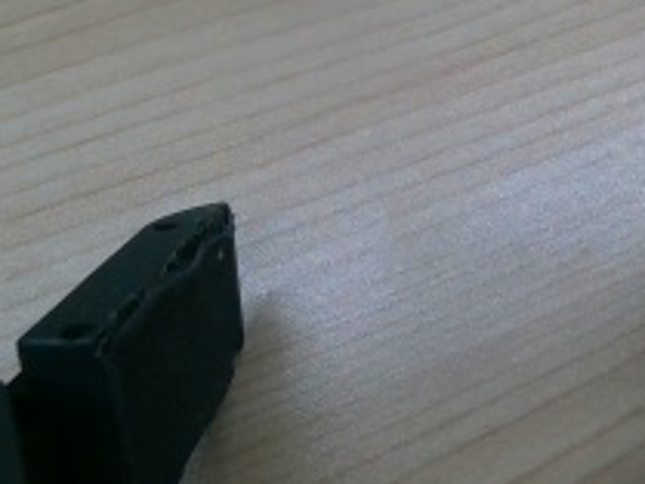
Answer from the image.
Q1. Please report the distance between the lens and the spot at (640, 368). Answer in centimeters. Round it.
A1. It's 10 cm away.

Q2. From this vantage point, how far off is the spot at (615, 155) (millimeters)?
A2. It's 111 mm away.

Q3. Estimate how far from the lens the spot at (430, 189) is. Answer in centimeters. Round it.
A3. Estimated at 11 cm.

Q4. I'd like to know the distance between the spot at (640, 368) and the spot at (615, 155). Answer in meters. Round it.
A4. Around 0.04 m.

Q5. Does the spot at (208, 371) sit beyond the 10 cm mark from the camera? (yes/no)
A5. no

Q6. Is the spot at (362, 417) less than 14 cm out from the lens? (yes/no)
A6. yes

